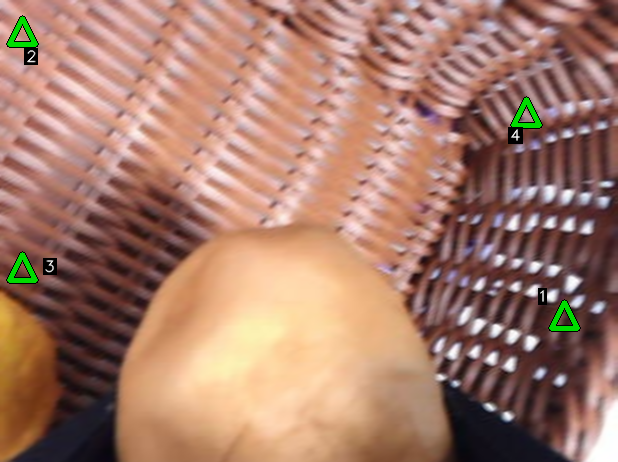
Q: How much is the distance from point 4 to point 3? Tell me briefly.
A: roughly 6.3 inches
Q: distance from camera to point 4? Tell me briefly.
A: Close to 8.9 inches.
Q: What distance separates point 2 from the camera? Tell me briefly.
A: Somewhere near 7.6 inches.
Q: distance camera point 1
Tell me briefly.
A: 7.9 inches from the camera.
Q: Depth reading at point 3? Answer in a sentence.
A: Its depth is about 7.6 inches.
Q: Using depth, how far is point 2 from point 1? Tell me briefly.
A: ~6.7 inches
